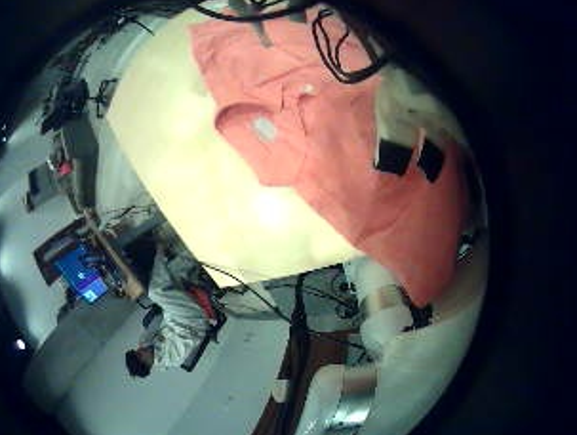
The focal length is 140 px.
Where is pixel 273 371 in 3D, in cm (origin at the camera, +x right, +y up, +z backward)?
(1.0, -140.0, -87.8)

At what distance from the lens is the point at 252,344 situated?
1204mm

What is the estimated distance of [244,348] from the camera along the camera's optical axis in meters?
1.168

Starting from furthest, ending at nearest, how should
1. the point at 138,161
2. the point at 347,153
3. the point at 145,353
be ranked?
the point at 145,353, the point at 138,161, the point at 347,153

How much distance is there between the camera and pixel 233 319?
162.3 centimetres

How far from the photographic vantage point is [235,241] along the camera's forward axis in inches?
12.32

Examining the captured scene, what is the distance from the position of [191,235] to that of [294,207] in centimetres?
28.3

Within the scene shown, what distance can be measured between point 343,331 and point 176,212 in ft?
5.333

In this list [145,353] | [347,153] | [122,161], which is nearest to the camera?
[347,153]

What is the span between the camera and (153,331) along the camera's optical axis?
2.005ft

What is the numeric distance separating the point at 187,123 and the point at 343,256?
413mm

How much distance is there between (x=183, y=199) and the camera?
28.3cm

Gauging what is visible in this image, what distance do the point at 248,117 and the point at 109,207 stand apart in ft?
10.720

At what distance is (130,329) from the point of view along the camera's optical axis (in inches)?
26.30

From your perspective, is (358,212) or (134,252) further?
(134,252)

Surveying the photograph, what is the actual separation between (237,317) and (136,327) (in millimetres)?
1504

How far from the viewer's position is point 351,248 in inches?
11.30

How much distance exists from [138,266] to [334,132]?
2.222 metres

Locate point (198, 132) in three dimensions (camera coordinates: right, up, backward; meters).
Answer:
(-0.154, 0.176, -0.223)

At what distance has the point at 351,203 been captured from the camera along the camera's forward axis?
0.237m

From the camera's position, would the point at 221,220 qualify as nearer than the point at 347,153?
No

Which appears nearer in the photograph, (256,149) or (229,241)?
(256,149)

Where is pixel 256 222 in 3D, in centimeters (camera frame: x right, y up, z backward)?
(-6.4, -0.9, -28.8)
